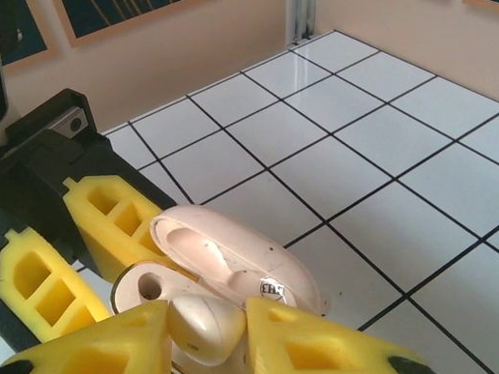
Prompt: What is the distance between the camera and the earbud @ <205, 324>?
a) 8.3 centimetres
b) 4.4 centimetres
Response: a)

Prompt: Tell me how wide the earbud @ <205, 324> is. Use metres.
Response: 0.017 metres

